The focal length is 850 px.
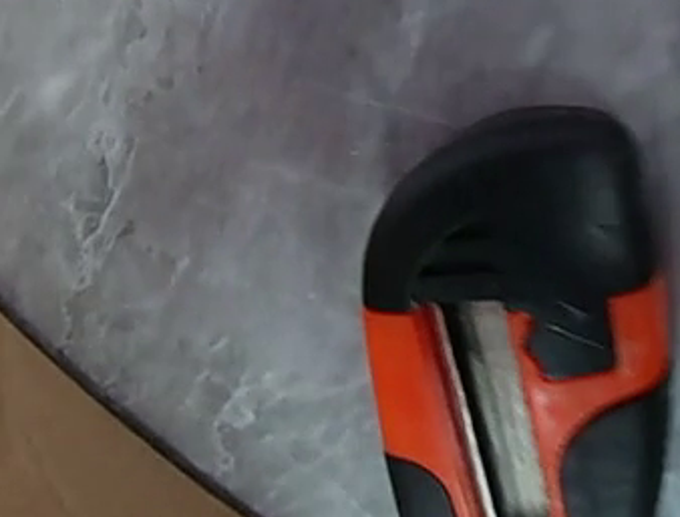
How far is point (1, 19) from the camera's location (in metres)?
0.151

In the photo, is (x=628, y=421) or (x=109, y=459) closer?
(x=628, y=421)

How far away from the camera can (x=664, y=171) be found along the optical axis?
0.099 metres

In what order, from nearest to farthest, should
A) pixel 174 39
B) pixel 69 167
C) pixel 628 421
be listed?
pixel 628 421
pixel 174 39
pixel 69 167

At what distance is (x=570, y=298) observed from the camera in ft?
0.305

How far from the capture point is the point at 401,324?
0.346 ft

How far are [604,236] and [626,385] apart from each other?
0.019 meters

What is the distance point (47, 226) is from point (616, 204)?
11.8 cm

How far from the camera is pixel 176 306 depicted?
0.499ft

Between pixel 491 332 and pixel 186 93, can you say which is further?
pixel 186 93

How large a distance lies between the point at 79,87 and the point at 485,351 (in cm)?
8.6

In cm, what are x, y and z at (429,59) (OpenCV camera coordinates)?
(1.1, -2.6, 10.9)

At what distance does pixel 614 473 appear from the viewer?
101 millimetres

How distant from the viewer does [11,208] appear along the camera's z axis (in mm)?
169

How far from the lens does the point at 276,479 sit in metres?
0.158

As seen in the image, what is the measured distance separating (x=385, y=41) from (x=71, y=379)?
0.107 metres

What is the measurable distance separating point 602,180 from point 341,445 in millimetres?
76

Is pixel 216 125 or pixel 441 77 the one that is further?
pixel 216 125

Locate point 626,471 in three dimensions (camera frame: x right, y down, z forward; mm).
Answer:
(35, 28, 101)

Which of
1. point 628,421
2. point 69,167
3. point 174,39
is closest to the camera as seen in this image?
point 628,421

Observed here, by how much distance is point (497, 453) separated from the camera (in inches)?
4.40

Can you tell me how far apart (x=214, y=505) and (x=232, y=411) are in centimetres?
2.4

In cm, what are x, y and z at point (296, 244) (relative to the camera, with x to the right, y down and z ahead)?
(-0.7, -0.2, 13.2)
